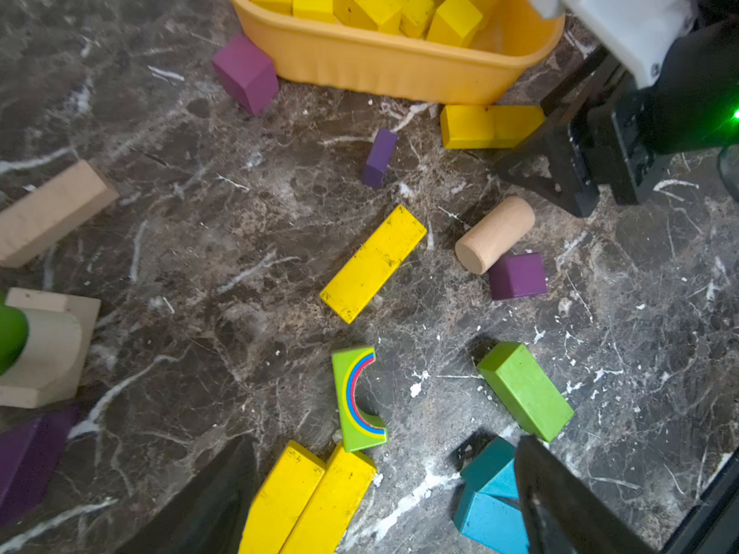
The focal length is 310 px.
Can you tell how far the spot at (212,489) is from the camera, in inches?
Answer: about 2.9 in
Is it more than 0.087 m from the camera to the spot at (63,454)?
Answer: yes
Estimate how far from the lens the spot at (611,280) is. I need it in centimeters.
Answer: about 26.6 cm
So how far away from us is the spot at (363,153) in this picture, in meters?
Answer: about 0.255 m
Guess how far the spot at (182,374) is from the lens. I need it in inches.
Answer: about 8.6 in
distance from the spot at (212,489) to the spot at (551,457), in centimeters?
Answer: about 8.4 cm
